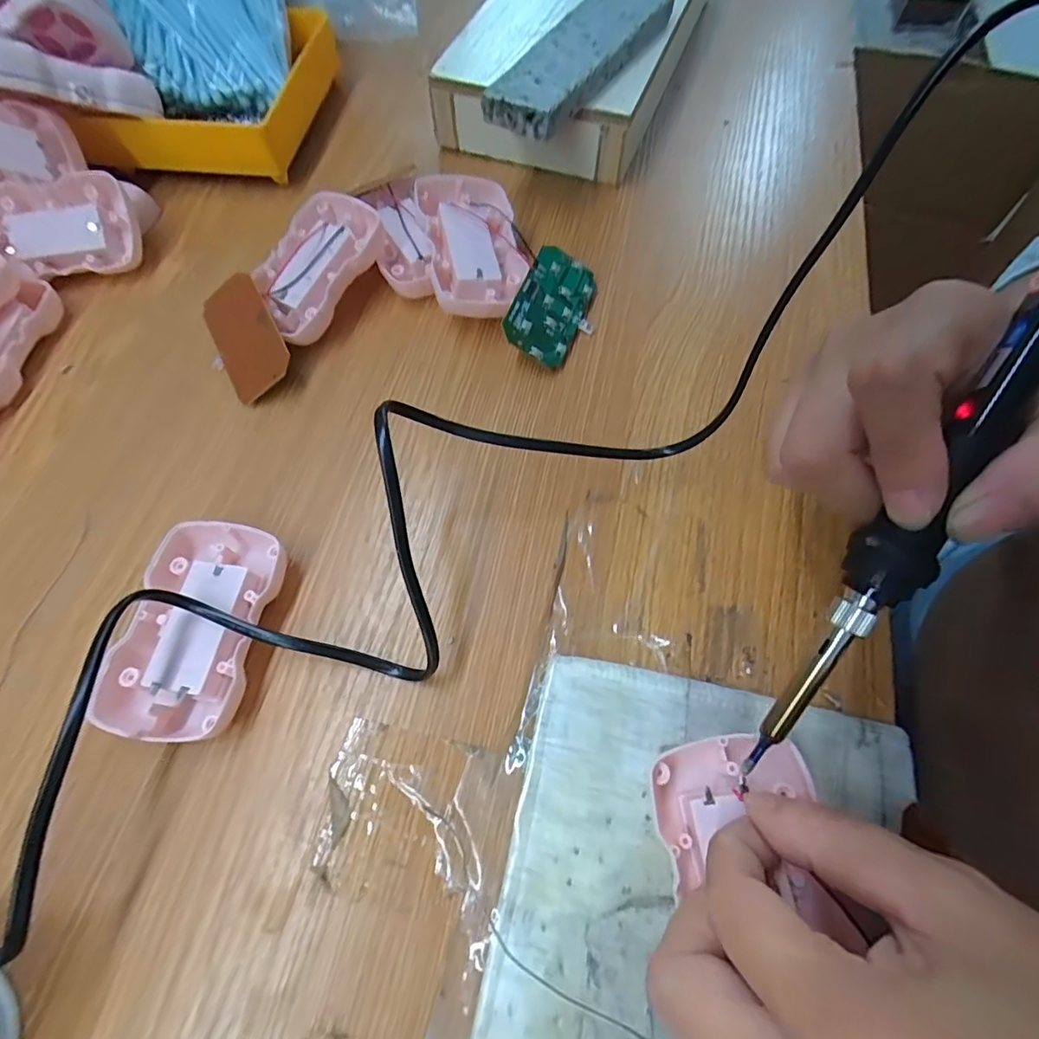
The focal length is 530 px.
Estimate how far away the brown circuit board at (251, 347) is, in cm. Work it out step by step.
Edge pixels: (221, 284), (270, 389)
Real size ≈ 6.3 cm
Size in the image = √((270 - 221)² + (389 - 284)²) = 116 px
Distance = focal length · real size / size in the image = 530 · 6.3 / 116 = 28.8 cm
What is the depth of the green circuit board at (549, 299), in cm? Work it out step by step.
Edge pixels: (578, 261), (528, 356)
Real size ≈ 6.0 cm
Size in the image = √((578 - 528)² + (356 - 261)²) = 107 px
Distance = focal length · real size / size in the image = 530 · 6.0 / 107 = 29.7 cm
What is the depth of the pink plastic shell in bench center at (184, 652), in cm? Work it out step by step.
Edge pixels: (227, 522), (150, 742)
Real size ≈ 9.9 cm
Size in the image = √((227 - 150)² + (742 - 522)²) = 233 px
Distance = focal length · real size / size in the image = 530 · 9.9 / 233 = 22.5 cm
